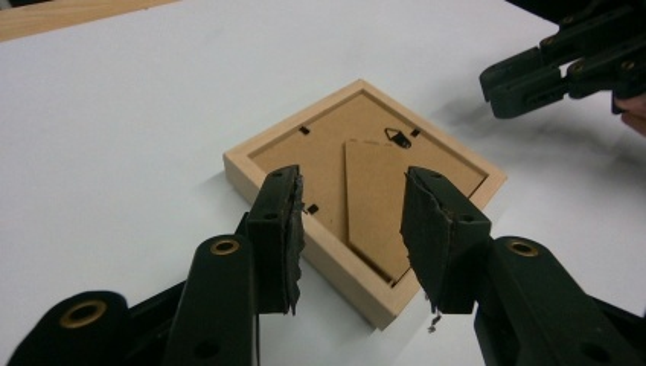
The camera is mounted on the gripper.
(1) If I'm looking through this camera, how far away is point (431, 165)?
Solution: 20.2cm, roughly.
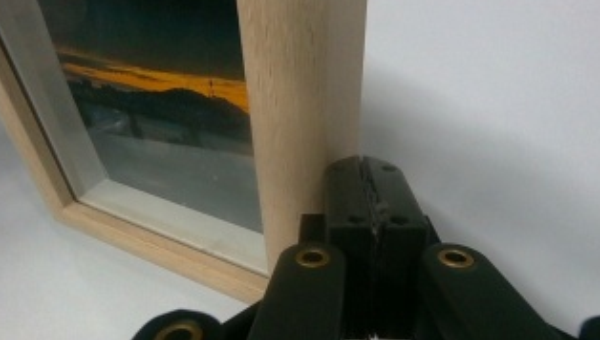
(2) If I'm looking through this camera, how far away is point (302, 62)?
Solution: 8.0cm, roughly.
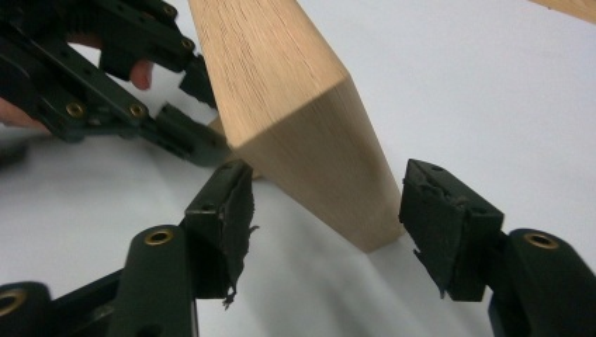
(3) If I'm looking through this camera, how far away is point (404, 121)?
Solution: 21.2cm, roughly.
